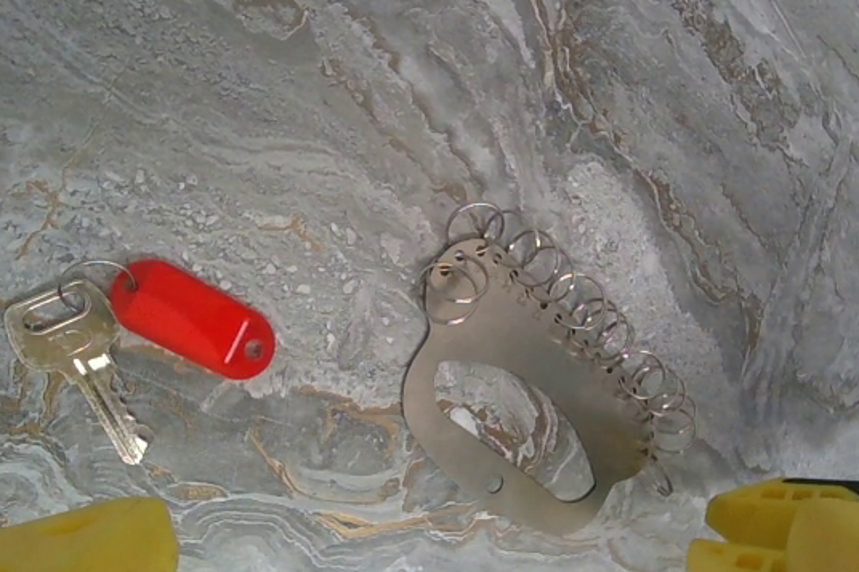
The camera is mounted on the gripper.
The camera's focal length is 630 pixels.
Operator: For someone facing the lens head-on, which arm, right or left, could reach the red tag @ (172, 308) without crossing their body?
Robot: Right.
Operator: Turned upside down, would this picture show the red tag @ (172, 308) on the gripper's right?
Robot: Yes.
